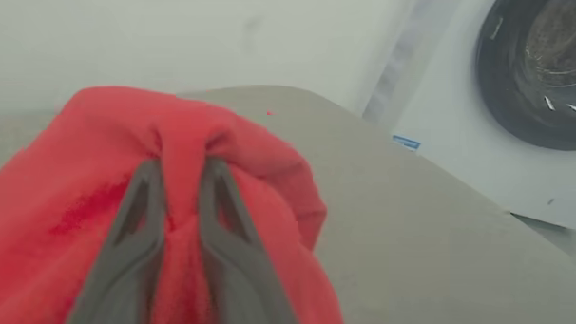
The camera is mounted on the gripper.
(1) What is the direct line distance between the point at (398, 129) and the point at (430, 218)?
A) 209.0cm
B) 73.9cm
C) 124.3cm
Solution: B
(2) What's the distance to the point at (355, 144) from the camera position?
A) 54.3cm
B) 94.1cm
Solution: A
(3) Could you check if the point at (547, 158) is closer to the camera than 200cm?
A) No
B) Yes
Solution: B
